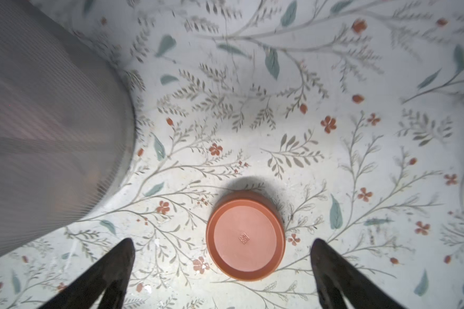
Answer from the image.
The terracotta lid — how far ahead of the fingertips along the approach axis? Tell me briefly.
Roughly 2.7 inches ahead of the tips.

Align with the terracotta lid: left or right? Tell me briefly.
It's right for the terracotta lid.

